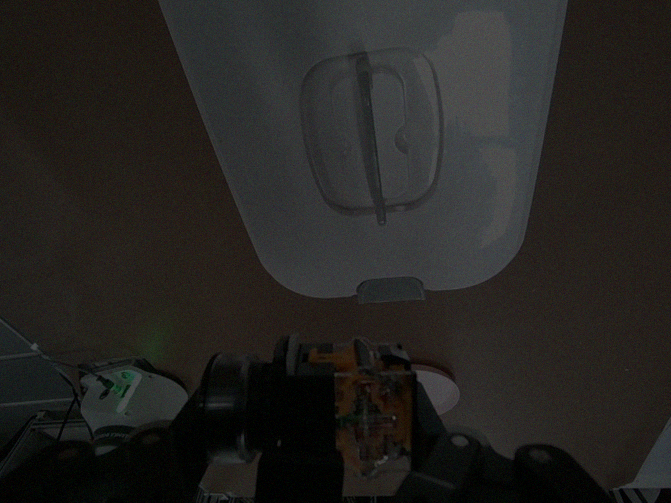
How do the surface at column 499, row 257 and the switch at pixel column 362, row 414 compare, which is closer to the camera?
the switch at pixel column 362, row 414
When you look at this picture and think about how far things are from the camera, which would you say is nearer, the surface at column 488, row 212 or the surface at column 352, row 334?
the surface at column 488, row 212
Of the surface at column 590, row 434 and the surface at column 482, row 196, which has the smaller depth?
the surface at column 482, row 196
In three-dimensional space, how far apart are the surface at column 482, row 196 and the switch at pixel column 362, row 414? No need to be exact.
roughly 24 cm
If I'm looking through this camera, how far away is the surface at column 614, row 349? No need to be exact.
roughly 68 cm
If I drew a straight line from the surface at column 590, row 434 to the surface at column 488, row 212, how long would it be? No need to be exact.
roughly 83 cm
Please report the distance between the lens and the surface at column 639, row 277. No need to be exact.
roughly 57 cm
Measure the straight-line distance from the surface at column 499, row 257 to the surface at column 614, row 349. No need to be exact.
roughly 49 cm
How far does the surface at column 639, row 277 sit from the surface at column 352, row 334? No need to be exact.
roughly 43 cm
